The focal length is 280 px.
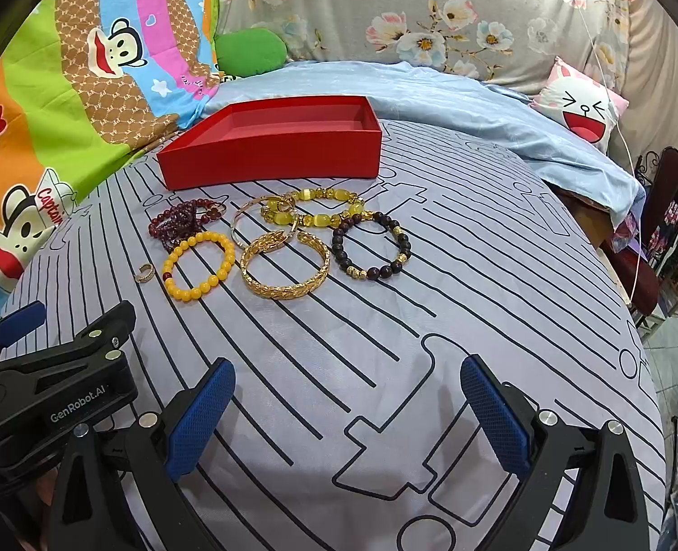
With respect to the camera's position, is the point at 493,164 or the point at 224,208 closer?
the point at 224,208

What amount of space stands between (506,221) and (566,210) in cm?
14.2

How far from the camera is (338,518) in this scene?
3.23 inches

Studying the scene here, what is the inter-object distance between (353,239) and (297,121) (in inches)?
13.40

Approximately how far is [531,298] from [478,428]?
105 mm

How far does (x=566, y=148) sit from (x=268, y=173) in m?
0.641

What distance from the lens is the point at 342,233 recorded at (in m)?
0.203

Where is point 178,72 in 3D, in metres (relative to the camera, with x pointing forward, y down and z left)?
(0.508, -0.546, 0.433)

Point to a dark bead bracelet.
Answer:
[372, 250]

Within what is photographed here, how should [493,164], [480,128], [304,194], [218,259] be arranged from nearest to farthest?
1. [218,259]
2. [304,194]
3. [493,164]
4. [480,128]

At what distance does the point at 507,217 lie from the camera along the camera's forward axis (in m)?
0.227

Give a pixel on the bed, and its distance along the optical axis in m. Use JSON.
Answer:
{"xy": [392, 340], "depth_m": 0.146}

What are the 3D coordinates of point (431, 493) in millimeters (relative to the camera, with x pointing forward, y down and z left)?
(88, 93, -39)

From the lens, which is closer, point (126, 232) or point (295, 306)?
point (295, 306)

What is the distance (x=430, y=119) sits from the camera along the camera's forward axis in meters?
0.471

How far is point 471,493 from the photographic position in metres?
0.085

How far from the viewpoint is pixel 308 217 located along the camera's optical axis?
0.704ft

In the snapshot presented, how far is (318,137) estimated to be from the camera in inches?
9.31

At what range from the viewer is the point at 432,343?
14.3 cm
